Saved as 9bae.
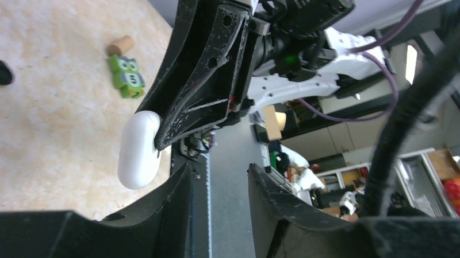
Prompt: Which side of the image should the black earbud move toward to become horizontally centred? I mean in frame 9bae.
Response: right

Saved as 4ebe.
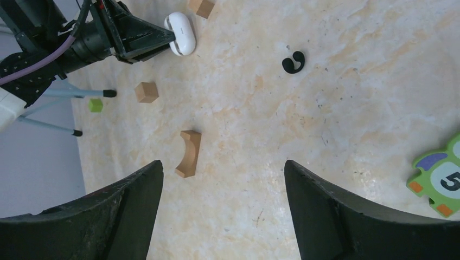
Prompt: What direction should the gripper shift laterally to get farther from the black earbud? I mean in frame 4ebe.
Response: left

